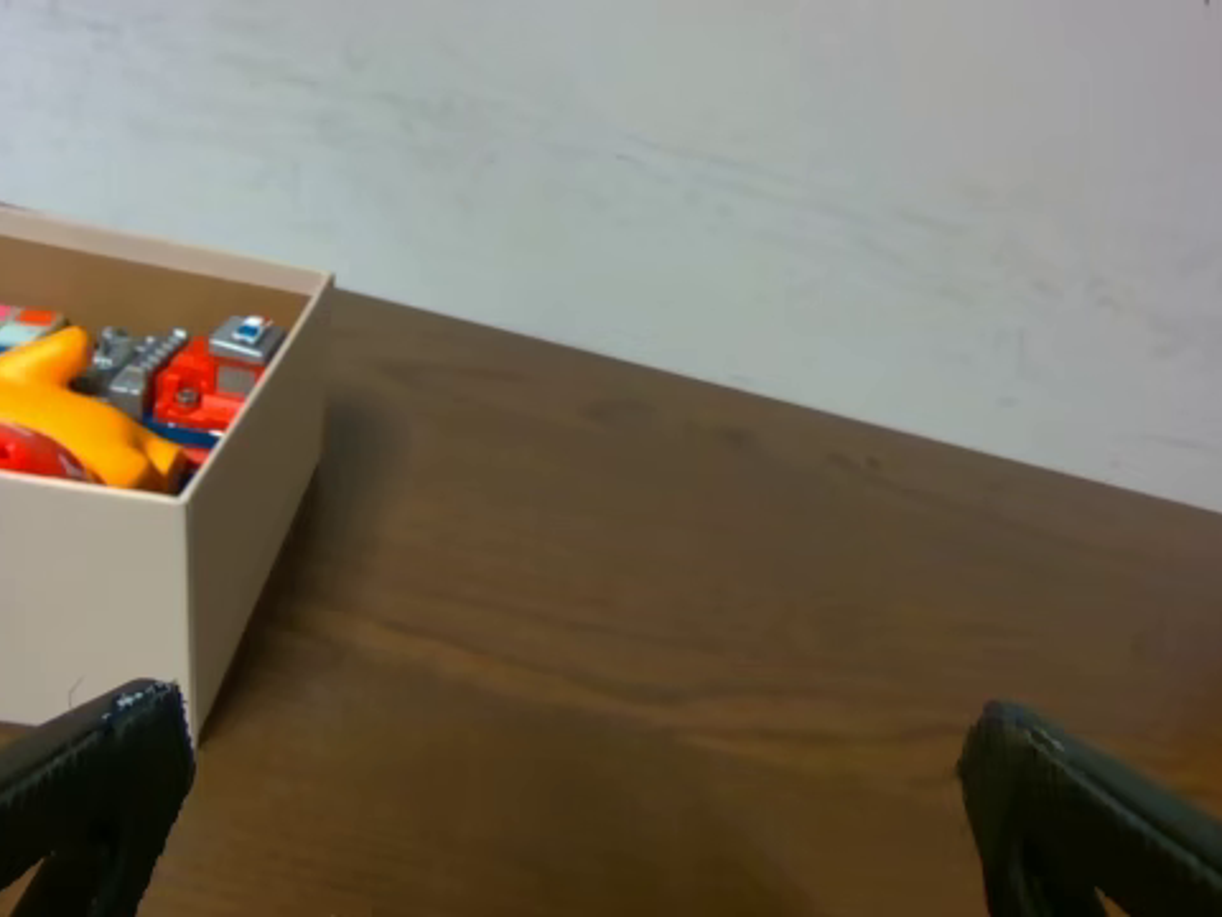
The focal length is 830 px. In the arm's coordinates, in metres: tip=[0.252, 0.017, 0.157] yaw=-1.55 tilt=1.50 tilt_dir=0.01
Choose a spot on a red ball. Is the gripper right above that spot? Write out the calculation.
Red ball: at (1, 447)
Going straight down, the gripper lands: below the picture
Gap right in the picture: about -0.169 m
Gap up in the picture: about 0.159 m
Picture right, in the arm's axes = (cos(yaw), sin(yaw)) = (cos(-1.55), sin(-1.55)) = (0.021, -1.000)
Picture up, in the arm's axes = (-sin(yaw), cos(yaw)) = (1.000, 0.021)
Move = gap right * picture right + gap up * picture up = -0.169 * (0.021, -1.000) + 0.159 * (1.000, 0.021) = (0.155, 0.172) m
Goal = tip + move = (0.252, 0.017) + (0.155, 0.172) = (0.407, 0.189) m
Distance to move = sqrt(0.155^2 + 0.172^2) = 0.232 m
Lined up (within 0.02 m)? 0.232 >= 0.02, so no
